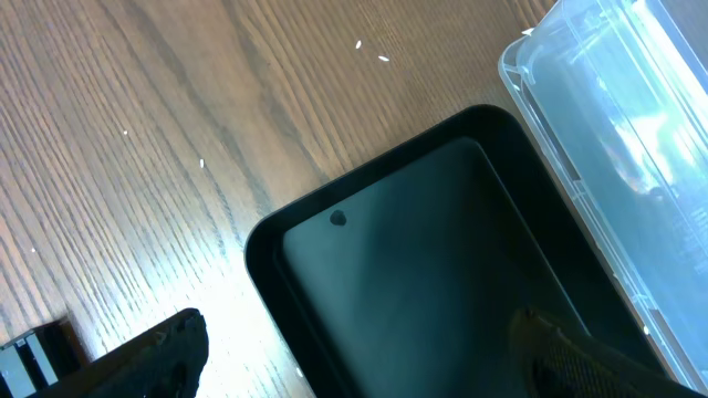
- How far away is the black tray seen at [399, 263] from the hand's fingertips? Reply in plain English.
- Close to 16.1 centimetres.
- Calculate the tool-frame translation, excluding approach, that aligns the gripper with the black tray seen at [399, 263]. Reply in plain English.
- Shift 3.1 centimetres right and 7.9 centimetres down.
